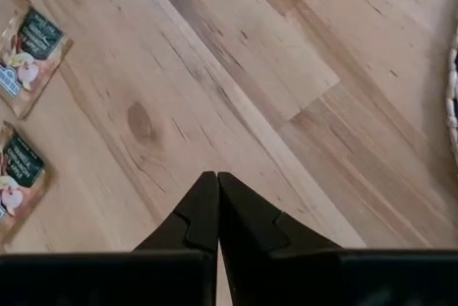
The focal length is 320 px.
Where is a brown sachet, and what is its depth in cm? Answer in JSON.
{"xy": [24, 60], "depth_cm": 25.5}
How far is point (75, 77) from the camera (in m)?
0.238
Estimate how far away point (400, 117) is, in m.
0.157
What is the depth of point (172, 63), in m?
0.208
